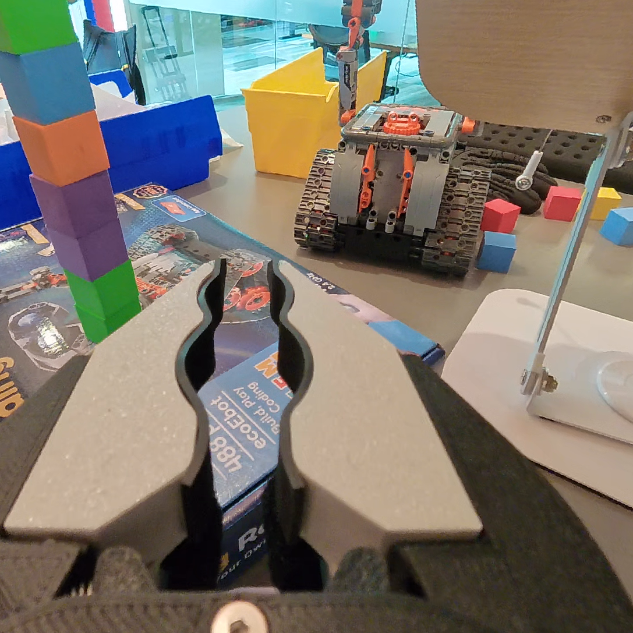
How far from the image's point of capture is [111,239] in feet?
0.703

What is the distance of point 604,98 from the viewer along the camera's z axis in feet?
0.841

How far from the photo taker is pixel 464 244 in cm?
40.4

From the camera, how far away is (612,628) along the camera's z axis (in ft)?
0.199

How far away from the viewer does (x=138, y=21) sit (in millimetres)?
3812

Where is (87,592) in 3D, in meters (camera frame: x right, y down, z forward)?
(-0.031, 0.036, 0.058)

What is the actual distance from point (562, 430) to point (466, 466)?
0.846 feet

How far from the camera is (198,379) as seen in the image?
0.334 feet

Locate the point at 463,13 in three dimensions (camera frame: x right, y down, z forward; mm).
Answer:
(62, -136, 220)

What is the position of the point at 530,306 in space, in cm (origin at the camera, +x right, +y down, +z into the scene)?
(16.0, -0.9, 40.0)

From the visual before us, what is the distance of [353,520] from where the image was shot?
68 mm

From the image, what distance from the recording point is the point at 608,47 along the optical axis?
22.3 cm

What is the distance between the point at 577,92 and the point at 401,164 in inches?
6.00

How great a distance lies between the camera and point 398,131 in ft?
1.289
